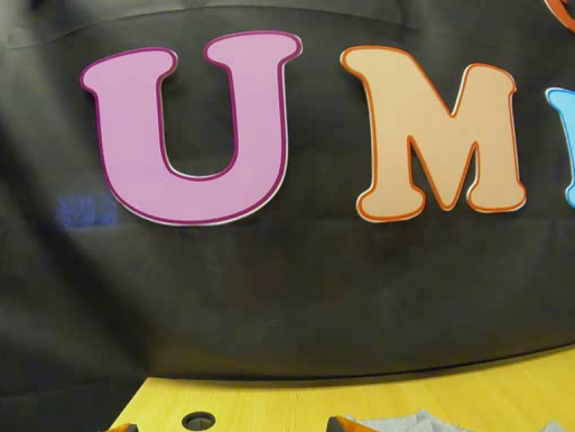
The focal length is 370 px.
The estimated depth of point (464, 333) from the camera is fifty-five centimetres.
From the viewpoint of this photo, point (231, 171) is forty-seven centimetres away.
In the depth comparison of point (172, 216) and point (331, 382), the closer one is point (172, 216).
